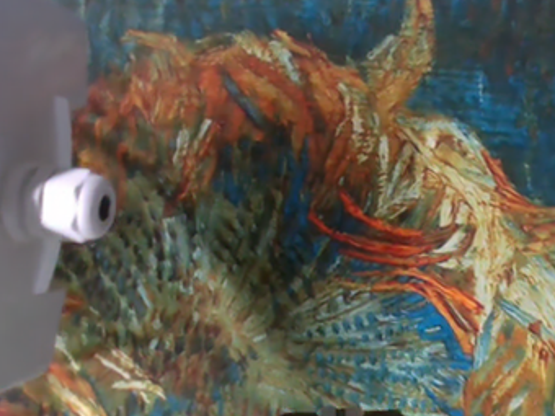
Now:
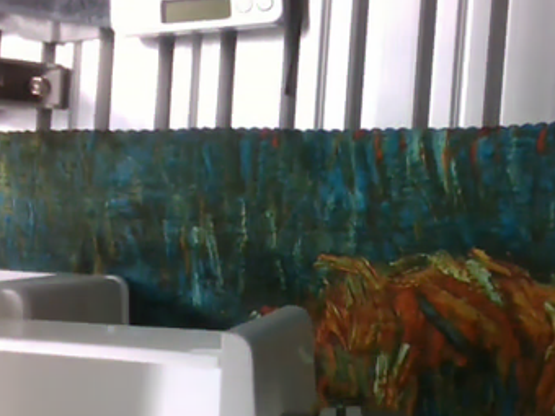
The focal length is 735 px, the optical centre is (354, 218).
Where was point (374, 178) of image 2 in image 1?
out of view
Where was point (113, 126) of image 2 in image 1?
out of view
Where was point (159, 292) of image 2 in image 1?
out of view
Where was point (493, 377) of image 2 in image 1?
[287, 152]
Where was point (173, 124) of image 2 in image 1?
out of view
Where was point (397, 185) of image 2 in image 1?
out of view
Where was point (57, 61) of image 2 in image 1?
out of view
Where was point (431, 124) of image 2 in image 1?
out of view
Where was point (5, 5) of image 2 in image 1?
out of view
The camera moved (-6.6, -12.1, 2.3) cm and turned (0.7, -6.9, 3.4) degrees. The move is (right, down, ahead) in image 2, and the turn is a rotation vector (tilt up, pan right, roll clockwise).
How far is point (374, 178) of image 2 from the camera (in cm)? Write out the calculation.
Same point in image 1: out of view, so can't triangulate
Depth ≈ 42.2 cm
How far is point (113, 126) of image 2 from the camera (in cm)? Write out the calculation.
Same point in image 1: out of view, so can't triangulate
Depth ≈ 45.9 cm
